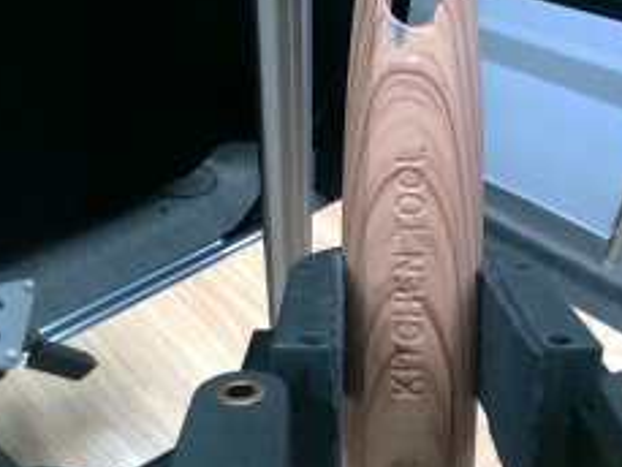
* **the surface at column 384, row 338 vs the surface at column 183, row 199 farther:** the surface at column 183, row 199
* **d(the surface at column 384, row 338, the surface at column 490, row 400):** 19 mm
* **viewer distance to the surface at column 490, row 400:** 90 mm
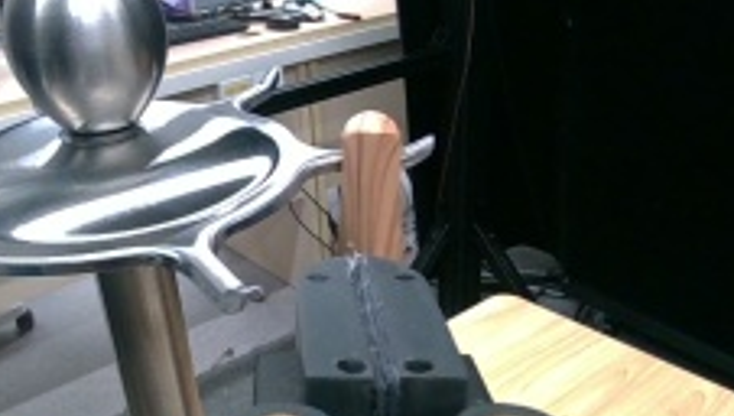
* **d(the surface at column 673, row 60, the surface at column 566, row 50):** 239 mm
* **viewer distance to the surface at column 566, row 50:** 1621 mm
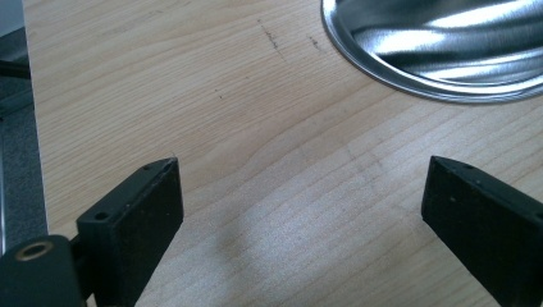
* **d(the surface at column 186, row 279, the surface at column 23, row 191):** 1181 mm
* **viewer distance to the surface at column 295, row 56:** 162 mm
